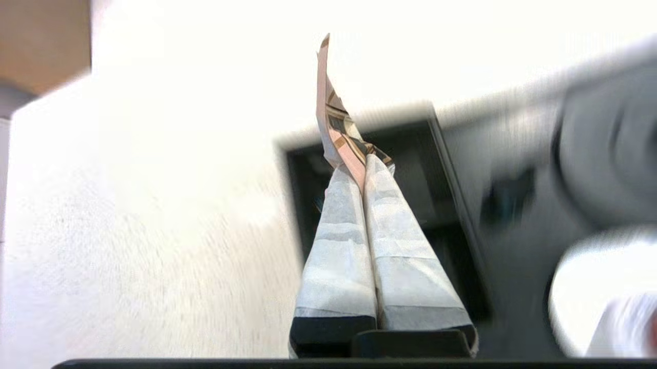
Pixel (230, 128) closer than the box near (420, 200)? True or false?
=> False
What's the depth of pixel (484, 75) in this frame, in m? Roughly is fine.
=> 0.31 m
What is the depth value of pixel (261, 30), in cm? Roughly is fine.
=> 42 cm
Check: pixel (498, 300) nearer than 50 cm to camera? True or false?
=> True
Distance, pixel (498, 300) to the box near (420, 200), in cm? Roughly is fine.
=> 10 cm
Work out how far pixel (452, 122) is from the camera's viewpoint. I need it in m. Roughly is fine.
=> 0.31 m
